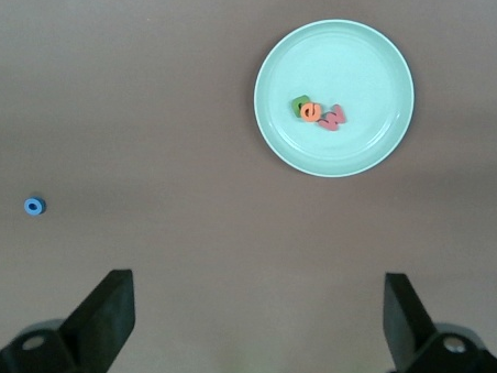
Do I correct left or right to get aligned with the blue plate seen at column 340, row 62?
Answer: right
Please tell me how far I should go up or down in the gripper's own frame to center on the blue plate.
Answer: 9.7 centimeters up
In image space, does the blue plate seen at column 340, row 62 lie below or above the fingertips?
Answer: above
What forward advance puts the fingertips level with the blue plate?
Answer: 38.4 centimeters
